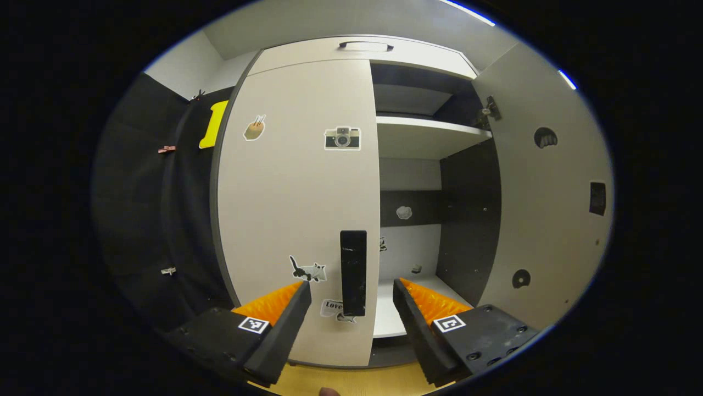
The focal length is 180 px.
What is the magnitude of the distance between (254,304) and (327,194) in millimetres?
173

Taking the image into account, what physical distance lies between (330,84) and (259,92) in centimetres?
13.2

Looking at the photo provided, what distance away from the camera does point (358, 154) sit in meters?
0.231

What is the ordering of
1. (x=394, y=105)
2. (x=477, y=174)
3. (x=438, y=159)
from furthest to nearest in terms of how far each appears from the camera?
(x=438, y=159), (x=394, y=105), (x=477, y=174)

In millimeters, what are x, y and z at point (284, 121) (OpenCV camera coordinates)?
(-98, -137, 229)

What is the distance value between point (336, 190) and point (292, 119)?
0.142 meters

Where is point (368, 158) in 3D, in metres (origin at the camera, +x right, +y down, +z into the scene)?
(0.026, -0.066, 0.231)

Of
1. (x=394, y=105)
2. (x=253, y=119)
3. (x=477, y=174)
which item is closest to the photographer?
(x=253, y=119)

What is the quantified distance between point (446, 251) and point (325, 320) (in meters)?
0.415

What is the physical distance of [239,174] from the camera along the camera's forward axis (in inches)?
8.93

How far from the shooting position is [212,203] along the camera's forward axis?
0.225 m

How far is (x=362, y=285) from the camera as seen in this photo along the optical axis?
0.644ft

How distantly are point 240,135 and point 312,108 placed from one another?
12.6 cm

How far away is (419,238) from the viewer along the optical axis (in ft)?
1.717

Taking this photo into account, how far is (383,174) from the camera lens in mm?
509

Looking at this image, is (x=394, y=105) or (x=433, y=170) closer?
(x=394, y=105)

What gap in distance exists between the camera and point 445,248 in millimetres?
475

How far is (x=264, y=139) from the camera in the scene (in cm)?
22.8

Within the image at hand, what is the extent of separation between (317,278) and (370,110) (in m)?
0.295

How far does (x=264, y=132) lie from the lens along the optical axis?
0.228 m

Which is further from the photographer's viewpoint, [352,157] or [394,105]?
[394,105]

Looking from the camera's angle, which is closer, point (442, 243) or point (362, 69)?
point (362, 69)

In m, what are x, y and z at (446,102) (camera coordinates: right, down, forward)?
(0.285, -0.330, 0.381)
